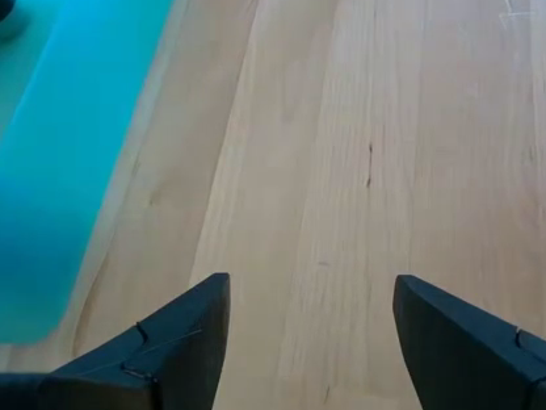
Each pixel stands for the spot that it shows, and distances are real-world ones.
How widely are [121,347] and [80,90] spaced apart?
161mm

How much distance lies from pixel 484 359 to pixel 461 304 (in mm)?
20

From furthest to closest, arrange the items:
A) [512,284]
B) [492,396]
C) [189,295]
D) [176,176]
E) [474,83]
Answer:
[176,176] → [474,83] → [512,284] → [189,295] → [492,396]

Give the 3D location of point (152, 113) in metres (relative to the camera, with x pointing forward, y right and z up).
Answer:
(0.237, -0.067, 0.051)

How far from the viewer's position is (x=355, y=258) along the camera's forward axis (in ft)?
0.574

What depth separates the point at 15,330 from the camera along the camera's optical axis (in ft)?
0.578

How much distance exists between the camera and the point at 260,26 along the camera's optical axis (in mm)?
243

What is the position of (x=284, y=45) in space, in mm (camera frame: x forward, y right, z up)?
(232, 6, 86)

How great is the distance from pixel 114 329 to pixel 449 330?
6.19 inches

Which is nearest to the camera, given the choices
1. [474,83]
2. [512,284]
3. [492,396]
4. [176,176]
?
[492,396]

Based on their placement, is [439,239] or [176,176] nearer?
[439,239]

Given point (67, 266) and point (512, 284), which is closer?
point (512, 284)

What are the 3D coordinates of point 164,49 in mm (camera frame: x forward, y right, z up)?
(256, -65, 93)

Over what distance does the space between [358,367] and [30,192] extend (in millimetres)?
146

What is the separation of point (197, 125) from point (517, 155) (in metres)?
0.151

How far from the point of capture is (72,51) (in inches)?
7.35

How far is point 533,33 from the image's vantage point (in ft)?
0.643

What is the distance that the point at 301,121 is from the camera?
0.209 m

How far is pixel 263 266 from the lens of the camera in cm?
18.4

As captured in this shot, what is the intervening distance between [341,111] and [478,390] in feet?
0.512

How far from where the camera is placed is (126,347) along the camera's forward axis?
0.065 m

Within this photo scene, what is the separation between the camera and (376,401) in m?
0.151

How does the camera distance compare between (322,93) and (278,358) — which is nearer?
(278,358)
